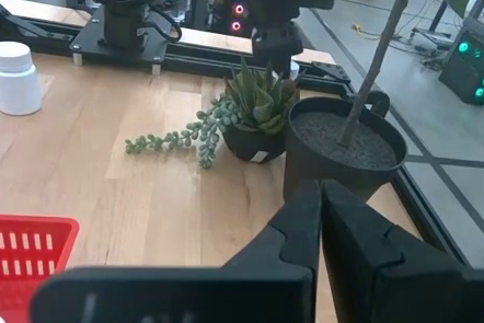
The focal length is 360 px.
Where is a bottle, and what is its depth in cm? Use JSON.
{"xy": [13, 70], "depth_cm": 36.5}
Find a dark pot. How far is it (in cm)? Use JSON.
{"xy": [308, 164], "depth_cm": 32.1}
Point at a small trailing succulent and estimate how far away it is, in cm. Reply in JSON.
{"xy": [256, 101], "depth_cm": 37.0}
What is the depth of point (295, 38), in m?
0.404
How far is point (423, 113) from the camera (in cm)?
286.7
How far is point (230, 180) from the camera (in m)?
0.395
